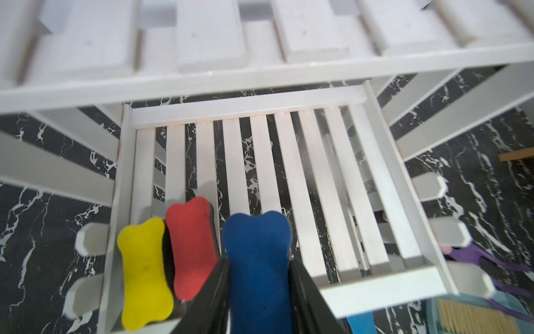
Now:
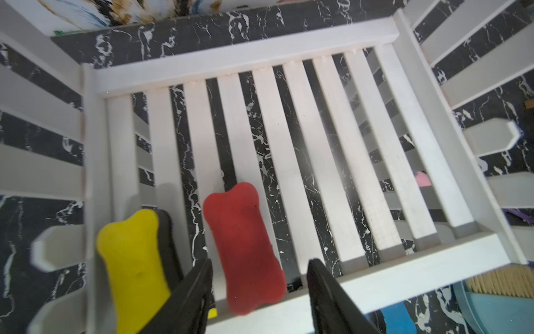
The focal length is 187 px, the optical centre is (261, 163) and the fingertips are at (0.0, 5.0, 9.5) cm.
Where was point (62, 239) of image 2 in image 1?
[95, 233]
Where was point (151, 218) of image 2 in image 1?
[159, 225]
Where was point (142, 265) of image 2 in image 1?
[149, 260]
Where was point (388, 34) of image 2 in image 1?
[358, 98]
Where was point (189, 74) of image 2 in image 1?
[201, 117]
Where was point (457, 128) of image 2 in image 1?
[407, 177]
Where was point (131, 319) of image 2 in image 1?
[135, 302]
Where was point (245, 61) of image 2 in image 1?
[244, 110]
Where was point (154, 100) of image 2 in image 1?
[172, 133]
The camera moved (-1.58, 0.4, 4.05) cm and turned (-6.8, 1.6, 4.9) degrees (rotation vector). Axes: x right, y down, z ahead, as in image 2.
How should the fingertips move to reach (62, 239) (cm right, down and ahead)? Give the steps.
Match in image 1: (95, 233)
Lens distortion: small
With the camera's turn undone = (95, 233) rotated by (6.8, -1.6, -4.9) degrees = (98, 224)
Shift in x = 98 − 62 = 36 px
Pixels from centre = 98 − 261 = -163 px
Depth = (focal length × move right − pixels from centre × move ahead) ÷ shift = (187 × (-1.58) − (-163) × 4.05) ÷ 36 = (-295.46 − (-660.15)) ÷ 36 = 364.69 ÷ 36 = 10.1 cm
Right of the camera ≈ -10.8 cm
Down from the camera ≈ 3.9 cm
Offset = (right, down, depth) − fingertips = (-10.8, 3.9, 10.1) − (0.0, 5.0, 9.5) = (-10.8, -1.1, 0.6) cm
Between the fingers? no
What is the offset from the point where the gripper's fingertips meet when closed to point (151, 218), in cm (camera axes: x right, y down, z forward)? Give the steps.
Match in image 1: (159, 225)
Lens distortion: small
With the camera's turn undone = (159, 225) rotated by (6.8, -1.6, -4.9) degrees = (160, 210)
Shift in x = 160 − 151 = 9 px, too small to triangulate
Depth by eye ≈ 11.8 cm
Right of the camera ≈ -6.9 cm
Down from the camera ≈ 3.3 cm
Offset = (right, down, depth) − fingertips = (-6.9, 3.3, 11.8) − (0.0, 5.0, 9.5) = (-6.9, -1.7, 2.3) cm
Between the fingers? no
